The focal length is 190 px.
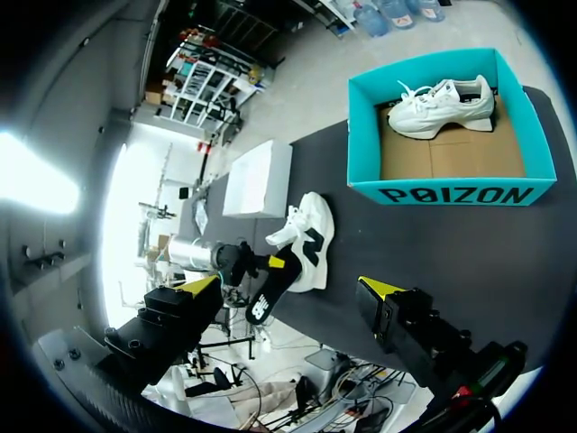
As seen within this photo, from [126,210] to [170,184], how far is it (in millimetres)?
1452

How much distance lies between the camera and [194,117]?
4.267 m

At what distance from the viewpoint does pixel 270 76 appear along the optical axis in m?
2.814

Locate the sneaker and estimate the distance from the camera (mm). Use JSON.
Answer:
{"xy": [311, 237], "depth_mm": 498}

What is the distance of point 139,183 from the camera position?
3.518 m

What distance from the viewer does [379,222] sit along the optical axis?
16.98 inches

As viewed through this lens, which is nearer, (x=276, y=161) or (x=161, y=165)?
(x=276, y=161)

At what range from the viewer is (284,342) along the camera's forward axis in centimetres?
161.4

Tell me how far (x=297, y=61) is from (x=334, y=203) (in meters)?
3.006

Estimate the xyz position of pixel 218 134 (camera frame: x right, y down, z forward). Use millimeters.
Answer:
(-1915, -2083, 4563)

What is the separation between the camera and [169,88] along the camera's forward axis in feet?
8.993

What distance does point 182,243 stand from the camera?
527mm

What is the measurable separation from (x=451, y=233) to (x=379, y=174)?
226 mm

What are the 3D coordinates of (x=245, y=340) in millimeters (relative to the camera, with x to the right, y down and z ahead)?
(-534, 1528, 1873)

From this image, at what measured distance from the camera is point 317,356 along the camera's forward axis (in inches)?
40.65

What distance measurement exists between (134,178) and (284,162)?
4664mm

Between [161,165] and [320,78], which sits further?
[161,165]

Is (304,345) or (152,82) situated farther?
(152,82)
